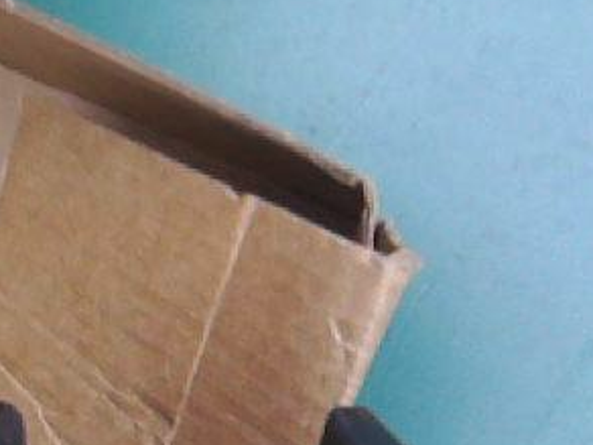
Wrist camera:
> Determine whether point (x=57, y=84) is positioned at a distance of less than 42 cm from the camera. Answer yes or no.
Yes.
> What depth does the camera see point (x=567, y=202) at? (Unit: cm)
It's about 26.9 cm away.
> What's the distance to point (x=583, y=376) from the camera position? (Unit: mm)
Depth: 270 mm.
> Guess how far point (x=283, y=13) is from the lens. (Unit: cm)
The camera is 27.0 cm from point (x=283, y=13).
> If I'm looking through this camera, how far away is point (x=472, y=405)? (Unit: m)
I'd estimate 0.272 m.
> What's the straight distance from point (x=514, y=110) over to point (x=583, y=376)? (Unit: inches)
~2.8 in
